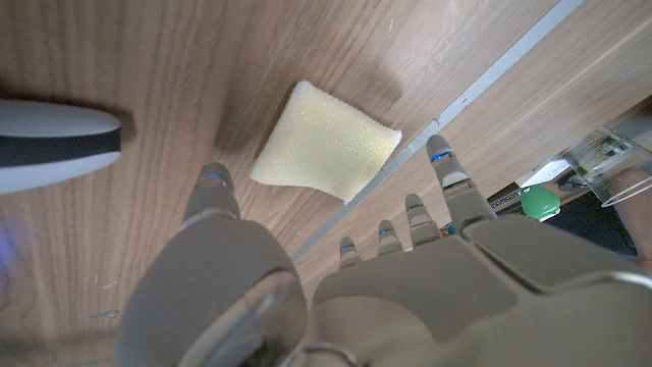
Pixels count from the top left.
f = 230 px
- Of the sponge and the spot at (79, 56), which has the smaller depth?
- The spot at (79, 56).
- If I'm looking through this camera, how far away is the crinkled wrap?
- I can't spot any crinkled wrap.
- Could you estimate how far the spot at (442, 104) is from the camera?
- 193mm.
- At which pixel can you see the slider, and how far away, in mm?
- This photo doesn't show any slider.
